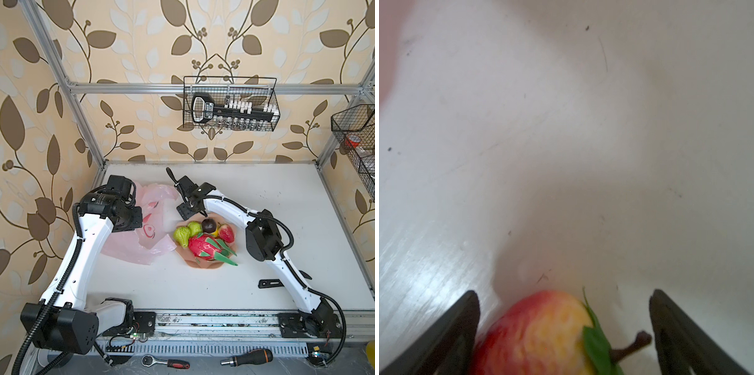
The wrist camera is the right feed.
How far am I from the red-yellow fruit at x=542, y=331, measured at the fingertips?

0.6in in a straight line.

